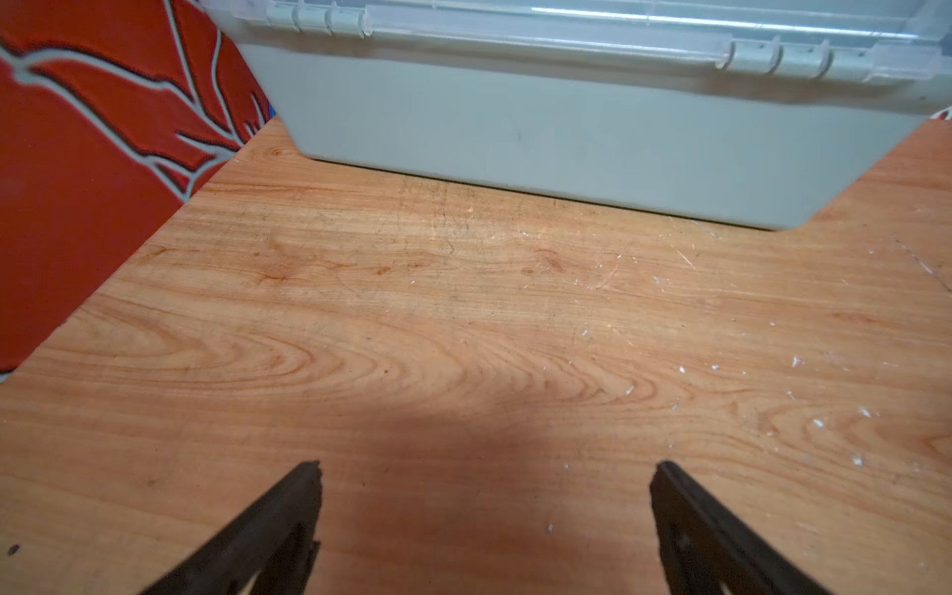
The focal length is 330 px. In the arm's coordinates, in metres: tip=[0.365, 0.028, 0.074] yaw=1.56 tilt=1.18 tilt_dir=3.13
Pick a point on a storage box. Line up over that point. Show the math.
Storage box: at (722, 112)
Going straight down, the gripper lands at: (478, 516)
Gap right in the image: about 0.132 m
Gap up in the image: about 0.161 m
Image right, in the arm's axes = (cos(yaw), sin(yaw)) = (cos(1.56), sin(1.56)) = (0.011, 1.000)
Image up, in the arm's axes = (-sin(yaw), cos(yaw)) = (-1.000, 0.011)
Move = gap right * image right + gap up * image up = 0.132 * (0.011, 1.000) + 0.161 * (-1.000, 0.011) = (-0.160, 0.134) m
New position = tip + move = (0.365, 0.028) + (-0.160, 0.134) = (0.205, 0.162) m
Length of the move = sqrt((-0.160)^2 + 0.134^2) = 0.209 m
Lined up before the move (within 0.02 m)? 0.209 >= 0.02, so no
